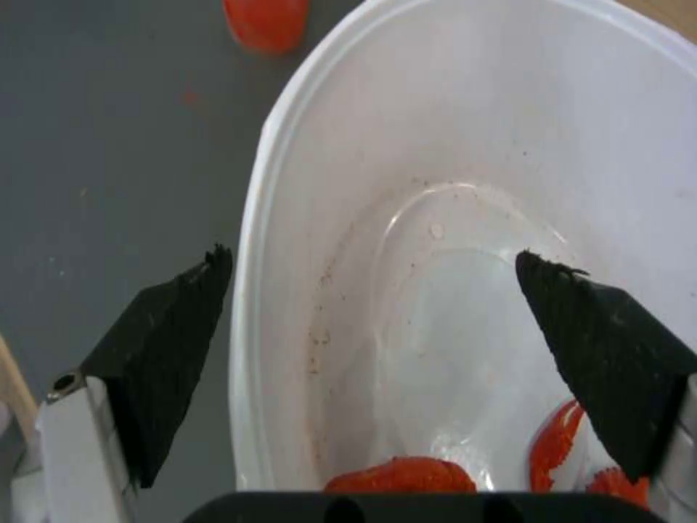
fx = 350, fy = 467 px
depth at the point at (x=42, y=303) (cm): 18.4
depth of the point at (x=277, y=46) (cm): 25.0
the point at (x=597, y=328) to the point at (x=167, y=149) straight line (cm): 23.6
depth reading for the point at (x=262, y=116) (cm): 24.6
the point at (x=167, y=149) observed depth (cm): 22.6
closest to lens, the point at (x=182, y=311) or the point at (x=466, y=133): point at (x=182, y=311)
the point at (x=597, y=328) depth estimate (cm): 9.2
